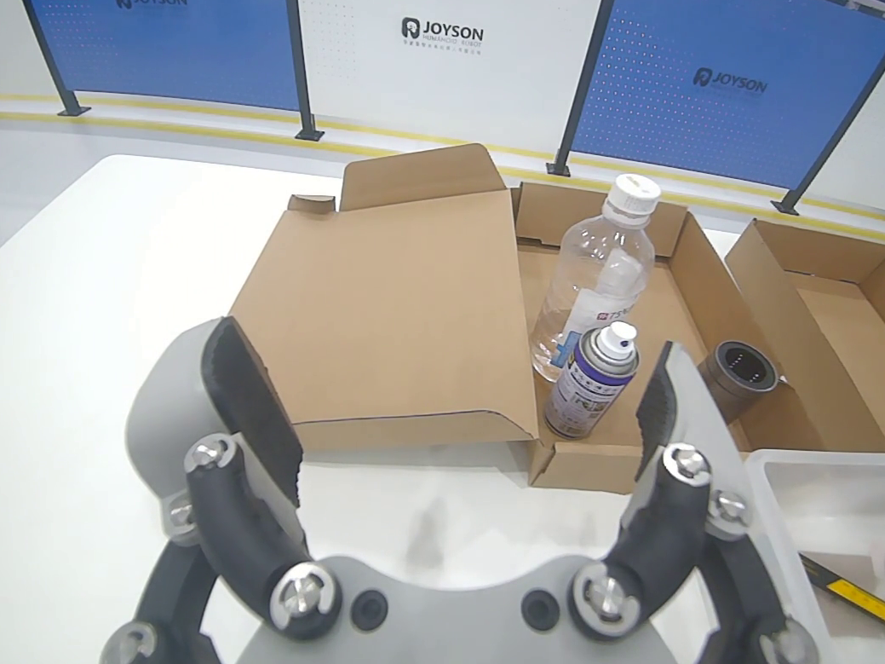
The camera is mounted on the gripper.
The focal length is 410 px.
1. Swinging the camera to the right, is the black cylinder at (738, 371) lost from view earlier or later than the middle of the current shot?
later
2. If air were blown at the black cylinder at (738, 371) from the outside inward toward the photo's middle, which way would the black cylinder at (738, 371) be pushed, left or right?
left
